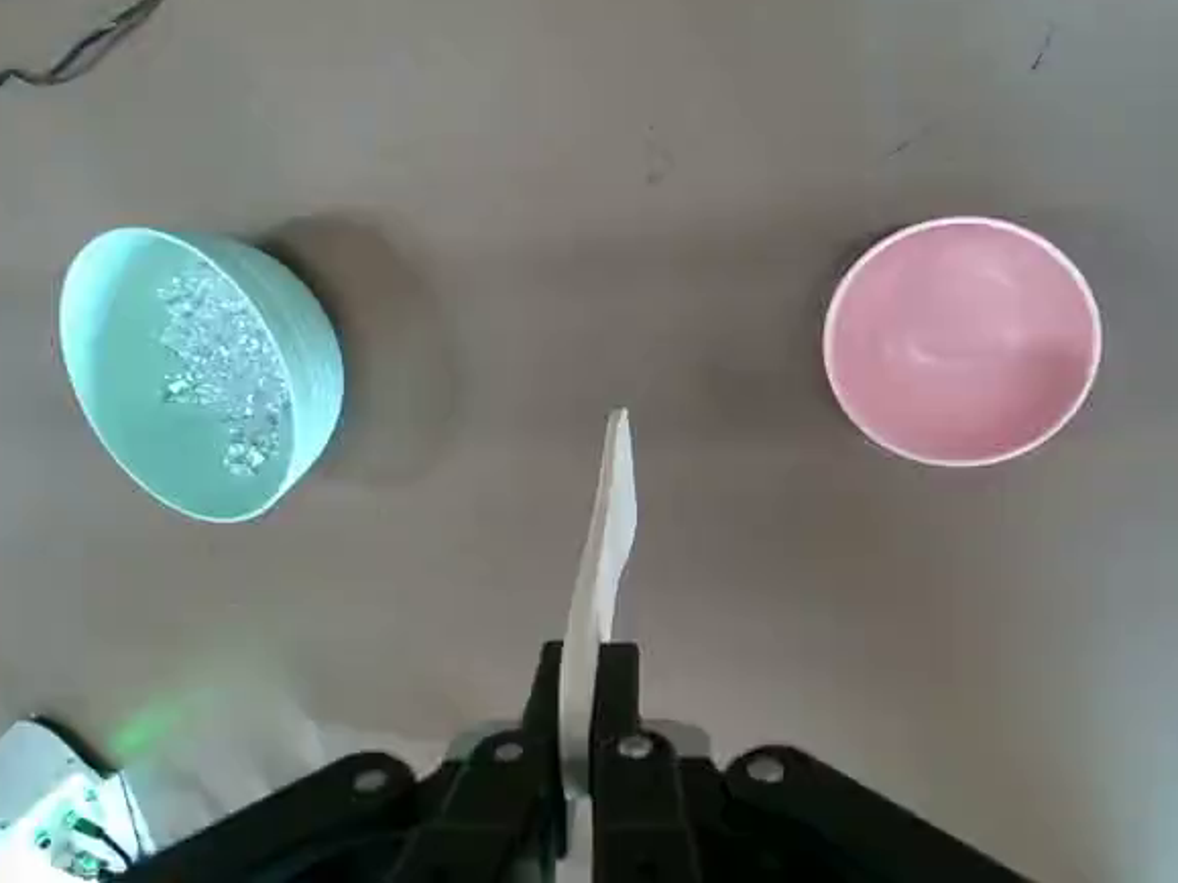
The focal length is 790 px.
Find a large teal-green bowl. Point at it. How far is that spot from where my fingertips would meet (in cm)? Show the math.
Where the fingertips would meet: pixel (596, 674), depth ≈ 15.6 cm
Large teal-green bowl: pixel (200, 371), depth ≈ 56.8 cm
Forward = object depth - fingertip depth = 56.8 - 15.6 = 41.2 cm
Right of the fingertips ≈ -31.0 cm
Down from the fingertips ≈ -7.4 cm
Straight-line distance = √(forward² + right² + down²) = √(41.2² + (-31.0)² + (-7.4)²) = 52.1 cm
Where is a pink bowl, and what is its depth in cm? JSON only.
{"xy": [963, 338], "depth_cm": 40.6}
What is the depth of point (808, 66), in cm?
39.5
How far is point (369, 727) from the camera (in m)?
0.703
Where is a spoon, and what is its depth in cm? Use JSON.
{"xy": [601, 540], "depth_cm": 18.9}
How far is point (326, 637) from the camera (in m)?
0.683
